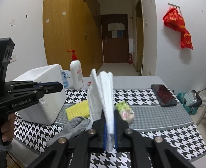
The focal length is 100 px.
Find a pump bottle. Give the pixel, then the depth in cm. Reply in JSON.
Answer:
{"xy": [76, 74], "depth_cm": 45.6}

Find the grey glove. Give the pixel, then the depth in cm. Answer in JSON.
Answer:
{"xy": [71, 127], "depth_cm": 24.1}

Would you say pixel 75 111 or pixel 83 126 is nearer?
pixel 83 126

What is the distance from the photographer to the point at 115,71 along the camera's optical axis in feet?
9.842

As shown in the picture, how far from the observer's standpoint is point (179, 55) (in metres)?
1.047

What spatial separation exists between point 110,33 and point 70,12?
8.393 feet

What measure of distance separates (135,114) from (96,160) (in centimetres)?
19.2

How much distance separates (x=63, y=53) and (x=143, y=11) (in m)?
1.746

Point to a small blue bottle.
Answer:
(64, 78)

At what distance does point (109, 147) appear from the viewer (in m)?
0.100

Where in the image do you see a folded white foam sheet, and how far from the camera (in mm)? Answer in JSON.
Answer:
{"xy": [102, 93], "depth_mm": 128}

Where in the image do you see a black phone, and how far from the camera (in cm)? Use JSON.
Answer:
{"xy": [163, 96], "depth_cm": 34.3}

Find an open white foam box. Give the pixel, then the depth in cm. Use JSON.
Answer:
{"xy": [46, 96], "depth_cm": 26.2}

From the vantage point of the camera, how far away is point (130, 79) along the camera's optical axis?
0.542 metres

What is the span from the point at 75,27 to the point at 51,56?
26.37 inches

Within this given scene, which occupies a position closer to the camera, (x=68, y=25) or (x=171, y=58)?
(x=171, y=58)

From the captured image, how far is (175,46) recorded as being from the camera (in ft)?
3.326

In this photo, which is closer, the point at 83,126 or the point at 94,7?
the point at 83,126

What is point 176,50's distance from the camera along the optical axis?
1.031 meters

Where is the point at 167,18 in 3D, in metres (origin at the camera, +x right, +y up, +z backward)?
(0.789, 0.833, -0.806)

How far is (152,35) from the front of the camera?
1.224 m

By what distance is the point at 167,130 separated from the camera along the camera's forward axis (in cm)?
20.9

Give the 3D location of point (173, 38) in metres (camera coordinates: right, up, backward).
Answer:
(0.965, 0.643, -0.975)
